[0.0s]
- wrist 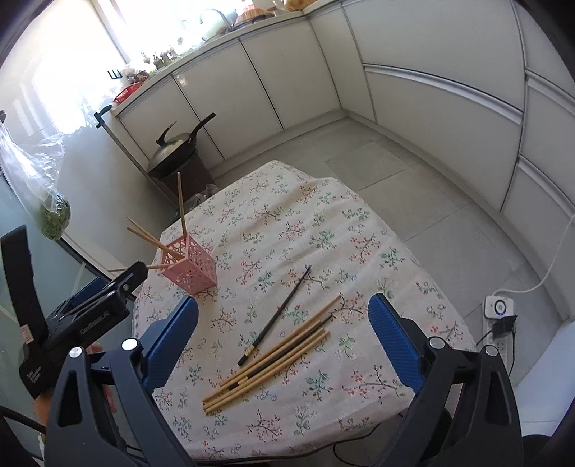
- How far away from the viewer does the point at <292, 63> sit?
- Around 0.959 metres
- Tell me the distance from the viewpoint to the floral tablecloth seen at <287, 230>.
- Around 0.454 metres
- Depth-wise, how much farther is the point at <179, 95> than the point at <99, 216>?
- Around 0.310 metres
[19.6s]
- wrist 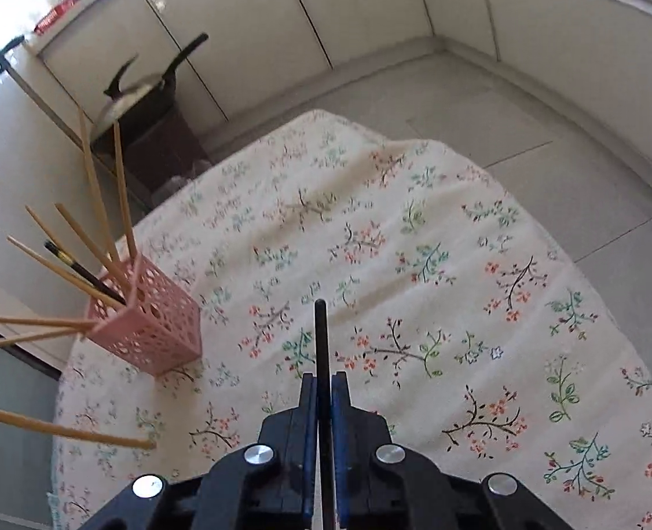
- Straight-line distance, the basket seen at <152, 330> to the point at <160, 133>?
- Around 0.793 metres
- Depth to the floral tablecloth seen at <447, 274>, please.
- Around 0.280 metres
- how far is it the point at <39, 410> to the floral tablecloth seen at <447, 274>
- Around 0.591 metres
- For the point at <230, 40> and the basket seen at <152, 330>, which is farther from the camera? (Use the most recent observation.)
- The point at <230, 40>
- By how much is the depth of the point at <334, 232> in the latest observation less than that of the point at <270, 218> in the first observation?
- 0.132 metres
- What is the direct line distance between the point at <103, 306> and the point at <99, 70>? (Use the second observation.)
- Around 1.040 metres
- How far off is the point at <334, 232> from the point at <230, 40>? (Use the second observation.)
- Around 0.977 metres
